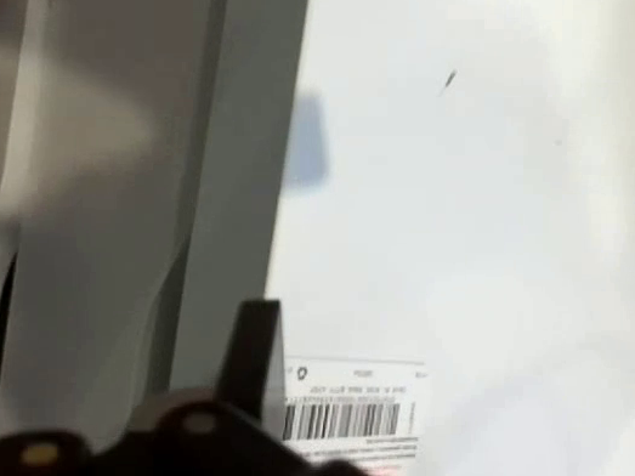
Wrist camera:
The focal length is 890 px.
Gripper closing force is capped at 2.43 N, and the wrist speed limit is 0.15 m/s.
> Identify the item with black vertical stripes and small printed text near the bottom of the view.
It is a printed barcode label.
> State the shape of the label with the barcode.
Rectangular
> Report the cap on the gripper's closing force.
The gripper's closing force is capped at 2.43 N.
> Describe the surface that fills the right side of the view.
A smooth, white surface
> Of the two, pixel x=221, y=95 and the spot at x=495, y=210, which is closest to the camera? Answer in JSON.
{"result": "pixel x=221, y=95"}
